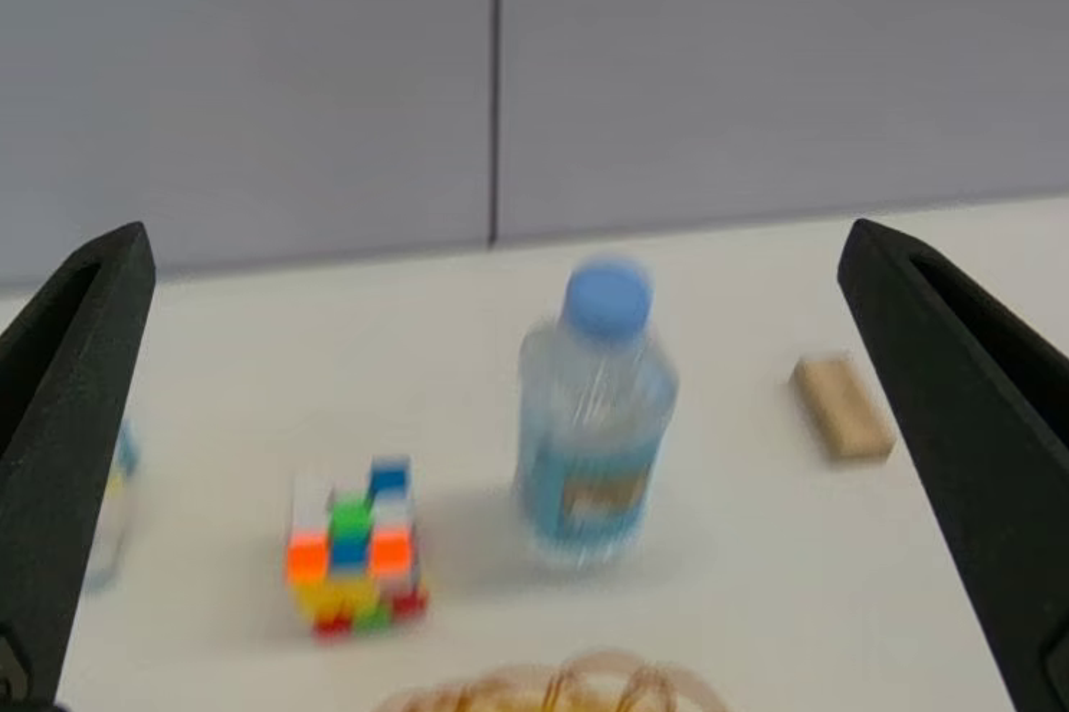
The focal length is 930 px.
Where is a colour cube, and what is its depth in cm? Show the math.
Location: (351, 544)
Endpoints: (343, 487), (362, 631)
Size in the image = sqrt((362 - 343)^2 + (631 - 487)^2) = 145 px
Actual size: about 7.1 cm
Depth = focal length * actual size / size in the image = 930 * 7.1 / 145 = 45.5 cm
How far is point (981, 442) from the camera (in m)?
0.09
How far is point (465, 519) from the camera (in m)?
0.49
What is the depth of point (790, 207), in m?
0.62
